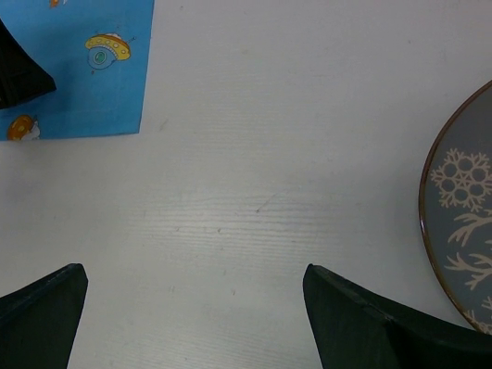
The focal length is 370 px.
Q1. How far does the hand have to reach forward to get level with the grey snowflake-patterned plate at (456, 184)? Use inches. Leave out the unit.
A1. 3.7

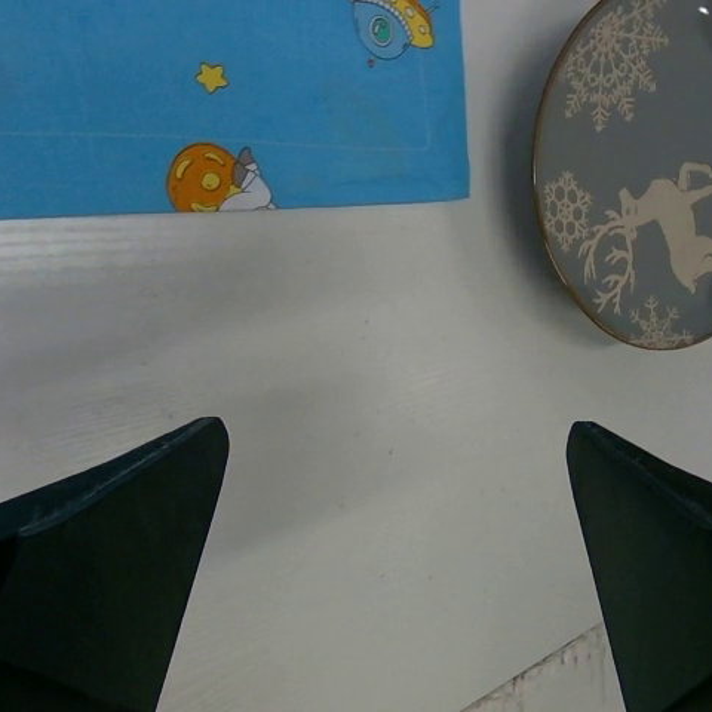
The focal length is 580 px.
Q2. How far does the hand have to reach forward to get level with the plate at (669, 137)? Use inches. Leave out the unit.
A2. 9.4

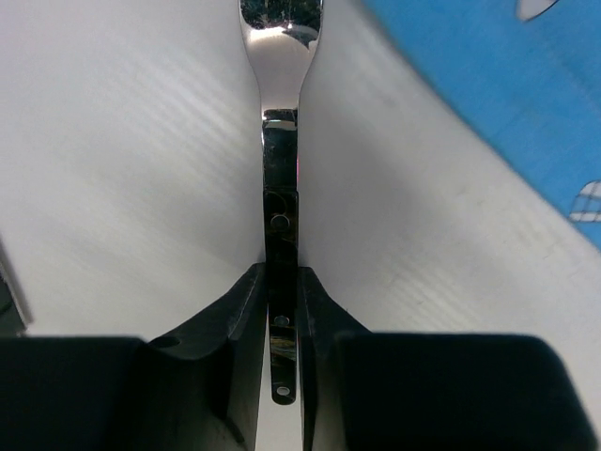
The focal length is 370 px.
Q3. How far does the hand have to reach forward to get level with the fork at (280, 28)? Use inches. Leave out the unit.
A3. 1.0

